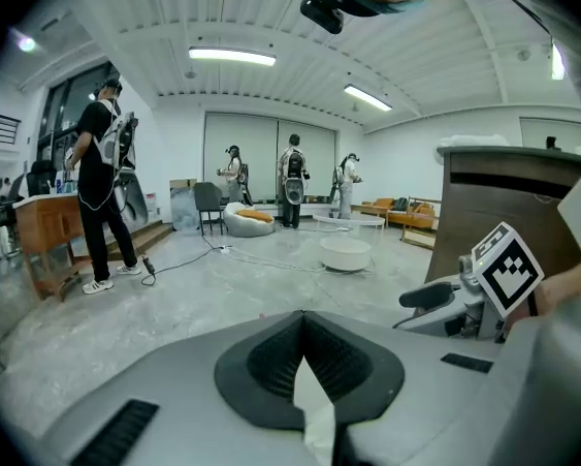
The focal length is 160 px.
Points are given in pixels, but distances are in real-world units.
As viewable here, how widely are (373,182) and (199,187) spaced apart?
4531mm

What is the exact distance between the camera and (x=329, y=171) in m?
4.049

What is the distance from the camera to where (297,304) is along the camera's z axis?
2.852 feet

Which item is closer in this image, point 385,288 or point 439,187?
point 385,288

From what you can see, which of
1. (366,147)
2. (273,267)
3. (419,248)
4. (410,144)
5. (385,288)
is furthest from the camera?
(366,147)

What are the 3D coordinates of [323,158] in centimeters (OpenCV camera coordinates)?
(86.4, -200.1, 390.4)

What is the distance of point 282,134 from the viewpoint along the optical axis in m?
3.459

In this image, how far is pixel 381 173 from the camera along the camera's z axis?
157.65 inches

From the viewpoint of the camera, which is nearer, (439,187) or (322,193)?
(439,187)

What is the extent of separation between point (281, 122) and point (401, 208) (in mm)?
3623

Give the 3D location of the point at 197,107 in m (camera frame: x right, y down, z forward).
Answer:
(-2.028, -2.679, 2.588)

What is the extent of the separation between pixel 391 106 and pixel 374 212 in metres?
2.517

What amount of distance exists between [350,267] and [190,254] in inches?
59.63

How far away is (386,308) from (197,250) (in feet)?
5.787

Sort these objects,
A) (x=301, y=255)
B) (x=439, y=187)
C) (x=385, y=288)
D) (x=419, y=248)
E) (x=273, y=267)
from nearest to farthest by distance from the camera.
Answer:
(x=385, y=288) < (x=273, y=267) < (x=301, y=255) < (x=419, y=248) < (x=439, y=187)

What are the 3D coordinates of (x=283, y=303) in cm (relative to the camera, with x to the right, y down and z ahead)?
(-4.6, 41.4, 87.1)

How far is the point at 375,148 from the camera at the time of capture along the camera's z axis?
404.4 cm

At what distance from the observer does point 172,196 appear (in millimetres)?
2591

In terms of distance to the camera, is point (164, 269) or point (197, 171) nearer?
point (164, 269)

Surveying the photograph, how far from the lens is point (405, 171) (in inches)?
129.52

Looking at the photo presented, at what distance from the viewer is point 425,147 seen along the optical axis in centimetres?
265.6

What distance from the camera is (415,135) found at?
2.842 meters

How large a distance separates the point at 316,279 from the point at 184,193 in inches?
110.79
